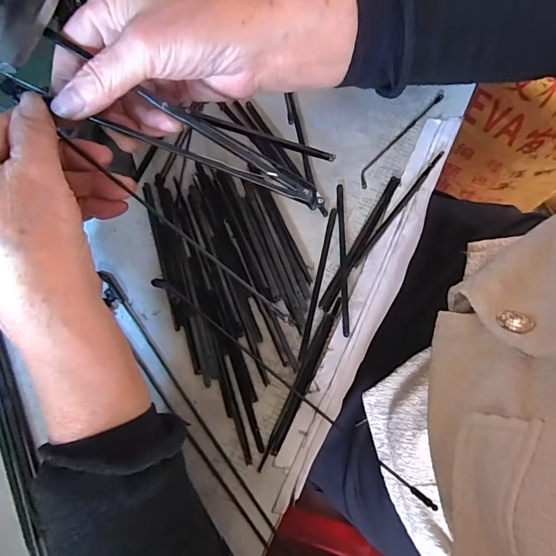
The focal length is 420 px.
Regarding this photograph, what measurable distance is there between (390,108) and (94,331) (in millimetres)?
240

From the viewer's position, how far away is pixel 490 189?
0.710m

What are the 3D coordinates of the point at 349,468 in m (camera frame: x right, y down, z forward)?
(0.064, 0.172, 0.380)

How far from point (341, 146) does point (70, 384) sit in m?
0.218

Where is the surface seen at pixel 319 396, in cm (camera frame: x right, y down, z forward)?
(2.4, 6.9, 24.5)

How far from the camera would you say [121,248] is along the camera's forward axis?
0.912 feet

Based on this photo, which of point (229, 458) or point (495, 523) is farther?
point (229, 458)

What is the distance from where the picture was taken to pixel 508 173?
65.1cm

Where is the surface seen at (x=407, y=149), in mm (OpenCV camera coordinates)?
(87, -87, 285)

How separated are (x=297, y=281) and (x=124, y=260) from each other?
0.114 metres

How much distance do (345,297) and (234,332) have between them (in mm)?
72

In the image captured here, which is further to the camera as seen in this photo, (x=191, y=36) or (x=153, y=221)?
(x=153, y=221)

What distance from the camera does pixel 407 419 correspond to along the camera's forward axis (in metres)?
0.331

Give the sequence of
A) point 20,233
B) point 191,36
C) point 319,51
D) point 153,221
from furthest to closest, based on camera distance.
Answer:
point 153,221, point 319,51, point 191,36, point 20,233

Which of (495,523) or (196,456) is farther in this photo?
(196,456)

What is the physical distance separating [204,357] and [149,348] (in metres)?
0.035

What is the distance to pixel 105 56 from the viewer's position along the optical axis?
20.2 centimetres

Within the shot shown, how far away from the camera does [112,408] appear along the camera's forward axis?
17.3 cm

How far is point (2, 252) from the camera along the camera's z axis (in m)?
0.166

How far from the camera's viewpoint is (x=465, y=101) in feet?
0.947

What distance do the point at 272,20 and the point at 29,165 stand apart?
132 mm

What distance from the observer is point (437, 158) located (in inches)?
10.98

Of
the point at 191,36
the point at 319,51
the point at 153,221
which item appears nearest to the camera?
the point at 191,36
